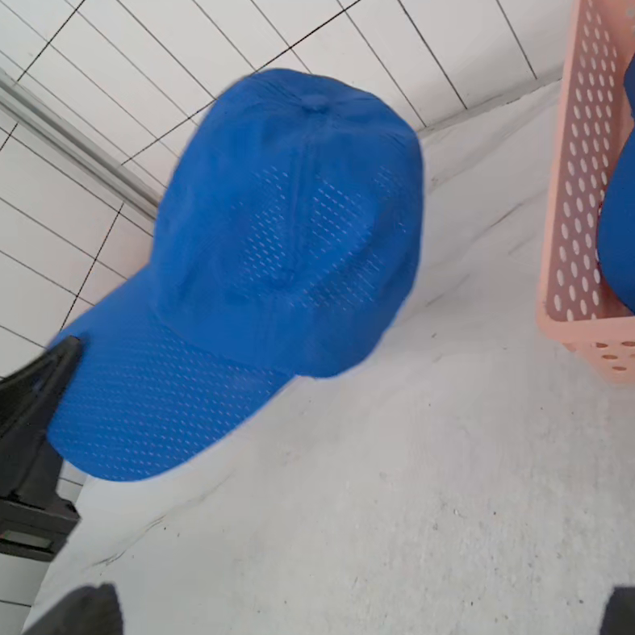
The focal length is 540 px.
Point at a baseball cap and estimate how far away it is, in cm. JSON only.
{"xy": [269, 291], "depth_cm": 23.8}
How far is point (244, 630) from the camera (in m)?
0.42
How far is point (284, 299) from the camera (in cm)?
23.8
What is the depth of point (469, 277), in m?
0.44
